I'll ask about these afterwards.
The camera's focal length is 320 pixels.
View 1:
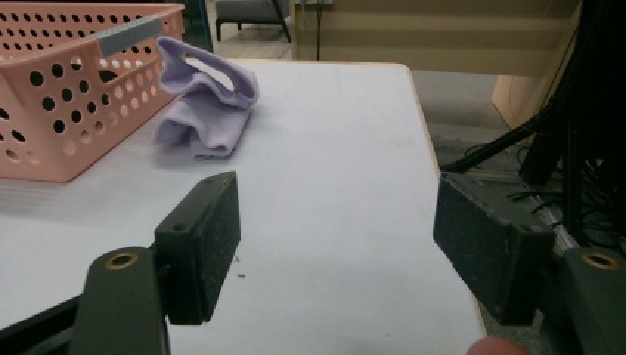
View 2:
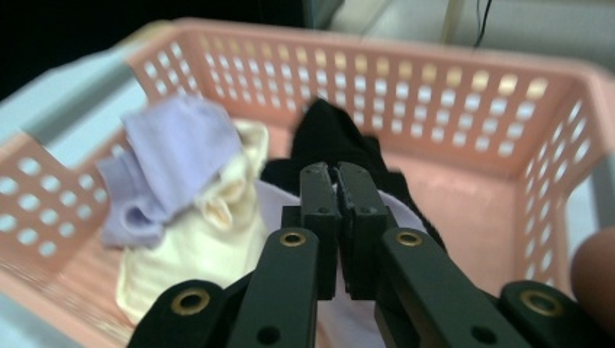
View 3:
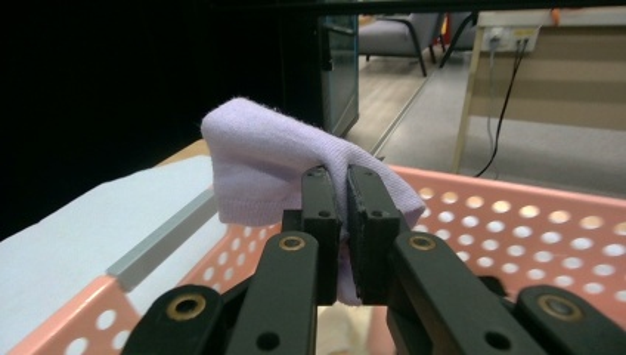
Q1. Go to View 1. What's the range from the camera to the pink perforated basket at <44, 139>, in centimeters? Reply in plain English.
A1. The distance from the camera to the pink perforated basket at <44, 139> is 19.7 centimetres.

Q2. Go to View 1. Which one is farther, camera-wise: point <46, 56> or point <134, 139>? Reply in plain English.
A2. Of point <46, 56> and point <134, 139>, the more distant from the viewpoint is point <134, 139>.

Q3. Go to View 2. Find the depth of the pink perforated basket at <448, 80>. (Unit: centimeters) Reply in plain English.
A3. By my estimate, the pink perforated basket at <448, 80> is 19.7 centimetres from the camera.

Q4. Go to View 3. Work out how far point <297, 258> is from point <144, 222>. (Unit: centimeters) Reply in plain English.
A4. The segment joining point <297, 258> and point <144, 222> has a length of 31.5 centimetres.

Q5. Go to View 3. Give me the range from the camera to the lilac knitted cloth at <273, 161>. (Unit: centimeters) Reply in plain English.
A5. The lilac knitted cloth at <273, 161> has a depth from the camera of 10.2 centimetres.

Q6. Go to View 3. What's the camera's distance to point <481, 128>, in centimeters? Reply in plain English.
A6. Point <481, 128> lies at roughly 166.2 centimetres from the camera.

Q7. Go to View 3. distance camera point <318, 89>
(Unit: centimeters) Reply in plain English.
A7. In camera coordinates, point <318, 89> has a depth of 141.2 centimetres.

